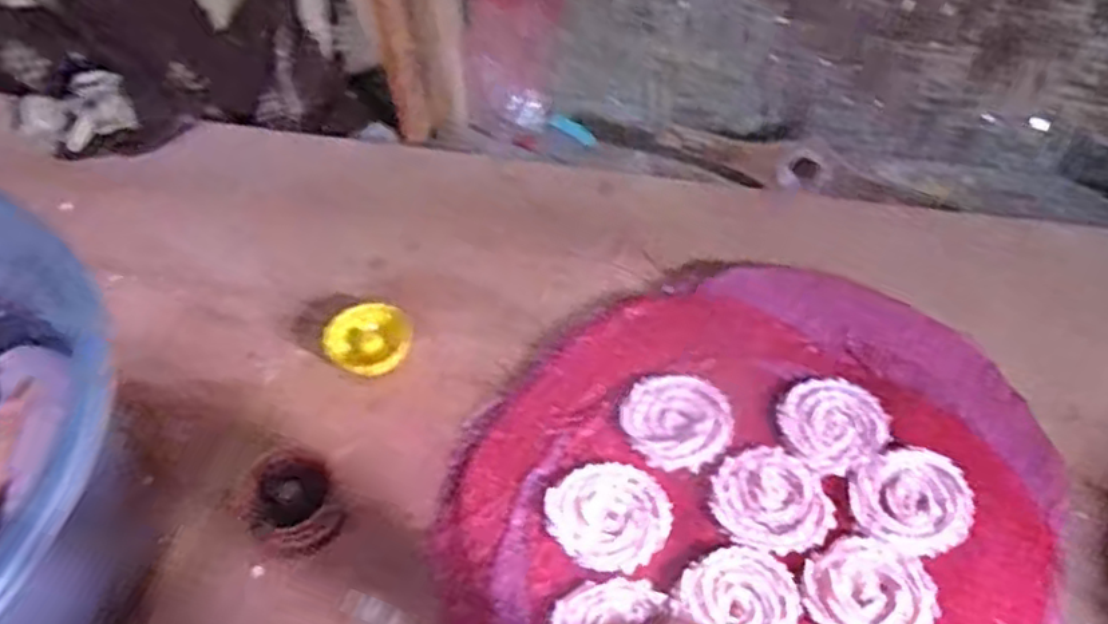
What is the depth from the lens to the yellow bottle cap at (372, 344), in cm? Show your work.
Opposite edges: (319, 340), (412, 340)
True size across the line of sight ≈ 7.1 cm
Size in the image = 412 - 319 = 93 px
Focal length ≈ 850 px
Distance from the camera = focal length * true size / size in the image = 850 * 7.1 / 93 = 64.9 cm
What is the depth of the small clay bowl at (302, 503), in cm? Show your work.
Opposite edges: (292, 450), (292, 556)
True size across the line of sight ≈ 7.0 cm
Size in the image = 556 - 450 = 106 px
Distance from the camera = focal length * true size / size in the image = 850 * 7.0 / 106 = 56.1 cm
